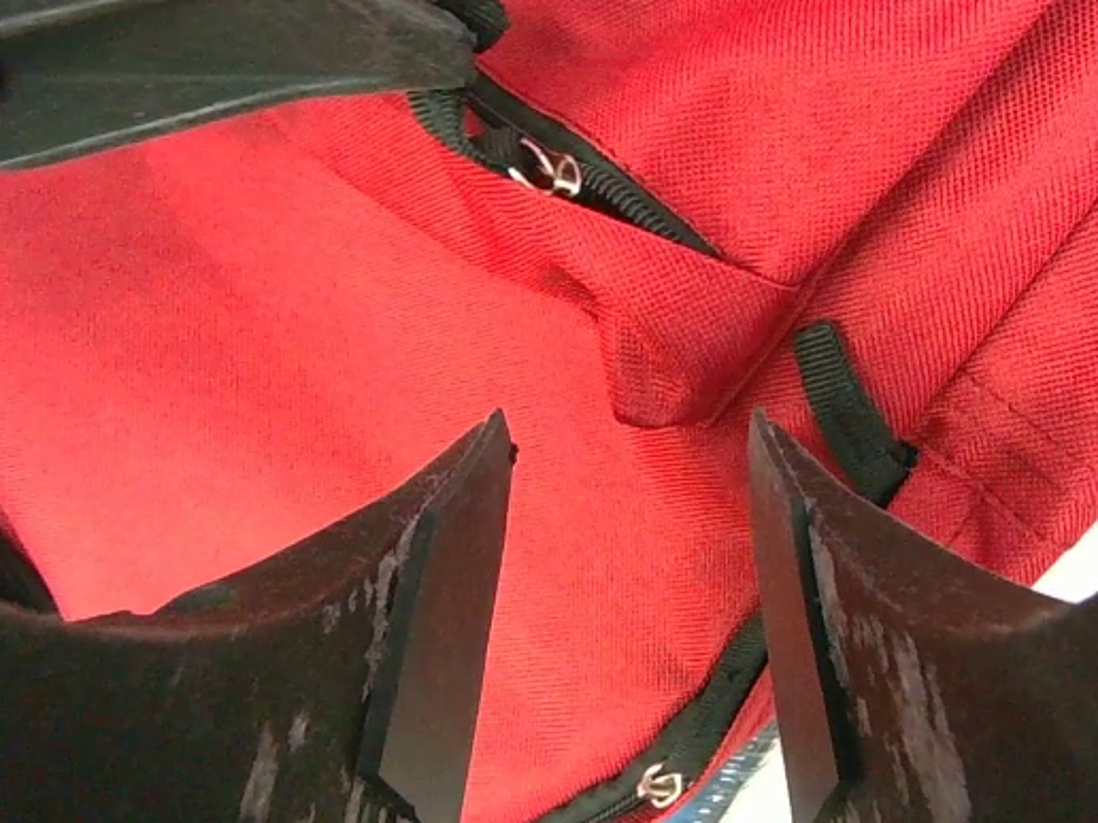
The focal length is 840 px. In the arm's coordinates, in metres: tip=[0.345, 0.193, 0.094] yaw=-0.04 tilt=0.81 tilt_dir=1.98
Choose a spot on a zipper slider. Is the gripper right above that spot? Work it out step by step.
Zipper slider: at (662, 787)
Going straight down, the gripper lands at: (661, 419)
Error right in the picture ~ -0.003 m
Error up in the picture ~ -0.084 m
Picture right, in the arm's axes = (cos(yaw), sin(yaw)) = (cos(-0.04), sin(-0.04)) = (0.999, -0.040)
Picture up, in the arm's axes = (-sin(yaw), cos(yaw)) = (0.040, 0.999)
Move = error right * picture right + error up * picture up = -0.003 * (0.999, -0.040) + (-0.084) * (0.040, 0.999) = (-0.006, -0.084) m
Target = tip + move = (0.345, 0.193) + (-0.006, -0.084) = (0.339, 0.109) m
Length of the move = sqrt((-0.006)**2 + (-0.084)**2) = 0.084 m
Lined up (within 0.02 m)? 0.084 >= 0.02, so no
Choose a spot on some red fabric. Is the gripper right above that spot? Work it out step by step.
Red fabric: at (984, 81)
Going straight down, the gripper lands at: (661, 419)
Error right in the picture ~ 0.055 m
Error up in the picture ~ 0.062 m
Picture right, in the arm's axes = (cos(yaw), sin(yaw)) = (cos(-0.04), sin(-0.04)) = (0.999, -0.040)
Picture up, in the arm's axes = (-sin(yaw), cos(yaw)) = (0.040, 0.999)
Move = error right * picture right + error up * picture up = 0.055 * (0.999, -0.040) + 0.062 * (0.040, 0.999) = (0.057, 0.060) m
Target = tip + move = (0.345, 0.193) + (0.057, 0.060) = (0.402, 0.253) m
Length of the move = sqrt(0.057**2 + 0.060**2) = 0.083 m
Lined up (within 0.02 m)? 0.083 >= 0.02, so no
